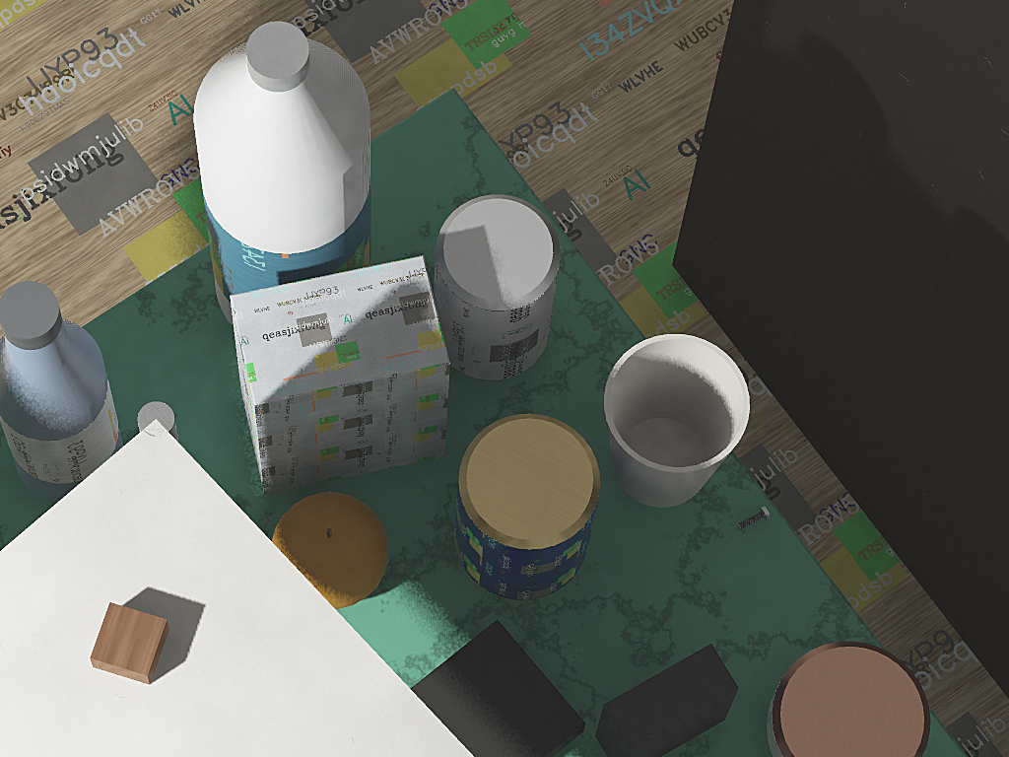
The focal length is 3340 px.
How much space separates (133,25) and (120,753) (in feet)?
4.097

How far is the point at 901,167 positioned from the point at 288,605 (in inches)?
27.05

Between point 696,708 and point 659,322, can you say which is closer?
point 696,708

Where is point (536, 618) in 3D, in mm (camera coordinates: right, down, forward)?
(18, 131, 1828)

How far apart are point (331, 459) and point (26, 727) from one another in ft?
1.150

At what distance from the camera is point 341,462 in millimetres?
1821

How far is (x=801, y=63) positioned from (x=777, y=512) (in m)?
0.381

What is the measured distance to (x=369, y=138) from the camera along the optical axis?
1.678 meters

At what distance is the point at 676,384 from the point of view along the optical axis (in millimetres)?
1824

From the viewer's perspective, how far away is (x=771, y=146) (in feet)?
7.399

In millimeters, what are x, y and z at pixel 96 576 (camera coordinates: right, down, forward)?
(-187, 90, 1527)

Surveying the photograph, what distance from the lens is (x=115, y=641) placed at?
1.500 m

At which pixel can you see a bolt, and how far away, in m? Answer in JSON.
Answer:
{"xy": [755, 517], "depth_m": 1.845}

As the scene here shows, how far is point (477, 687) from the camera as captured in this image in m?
1.792

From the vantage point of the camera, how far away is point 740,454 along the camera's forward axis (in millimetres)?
2561

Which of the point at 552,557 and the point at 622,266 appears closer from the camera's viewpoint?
the point at 552,557

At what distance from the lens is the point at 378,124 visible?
2.639 m

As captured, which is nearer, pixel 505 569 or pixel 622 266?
pixel 505 569
